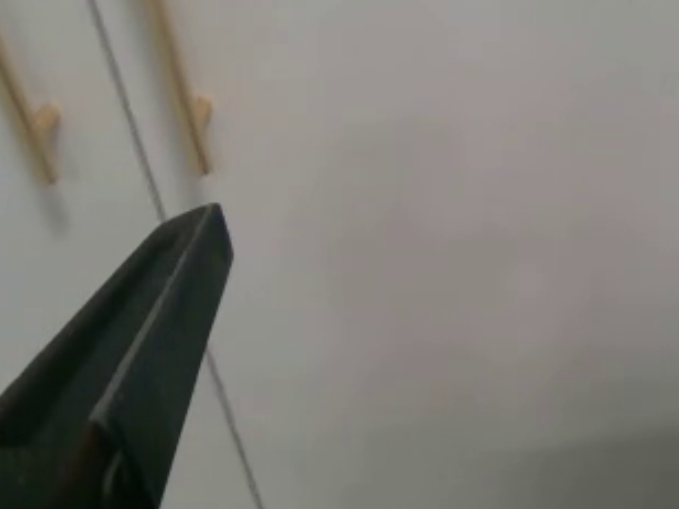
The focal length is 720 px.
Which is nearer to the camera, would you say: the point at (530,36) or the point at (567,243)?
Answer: point at (530,36)
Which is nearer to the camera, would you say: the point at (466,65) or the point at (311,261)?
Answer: point at (466,65)
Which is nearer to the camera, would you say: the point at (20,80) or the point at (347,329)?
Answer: point at (20,80)
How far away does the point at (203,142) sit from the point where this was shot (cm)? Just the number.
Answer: 37.7
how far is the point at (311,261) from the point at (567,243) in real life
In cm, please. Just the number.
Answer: 15.4
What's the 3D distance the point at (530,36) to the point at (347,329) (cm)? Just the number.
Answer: 21.6
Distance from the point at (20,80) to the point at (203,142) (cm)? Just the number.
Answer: 9.1
